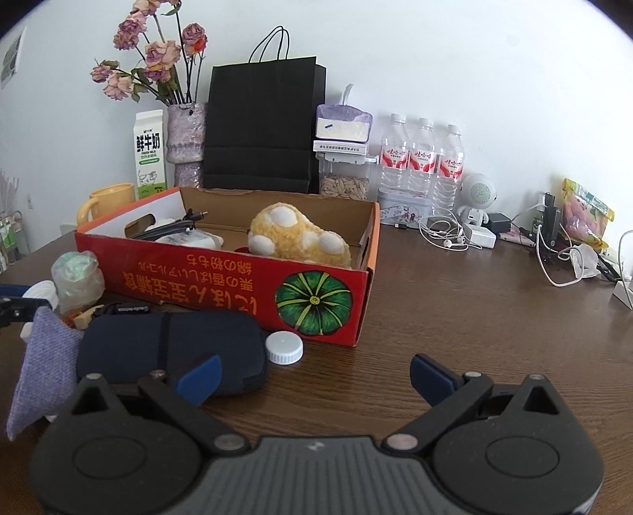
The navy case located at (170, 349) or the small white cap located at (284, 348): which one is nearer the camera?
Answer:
The navy case
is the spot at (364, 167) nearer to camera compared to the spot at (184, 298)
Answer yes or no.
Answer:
No
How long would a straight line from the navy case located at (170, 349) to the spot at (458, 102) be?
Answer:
0.705 meters
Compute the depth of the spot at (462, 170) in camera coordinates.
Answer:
0.583 meters
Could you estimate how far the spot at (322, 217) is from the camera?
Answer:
0.419 meters
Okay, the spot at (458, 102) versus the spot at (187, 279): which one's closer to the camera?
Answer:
The spot at (187, 279)
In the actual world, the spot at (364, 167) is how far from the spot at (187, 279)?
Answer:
0.420 meters
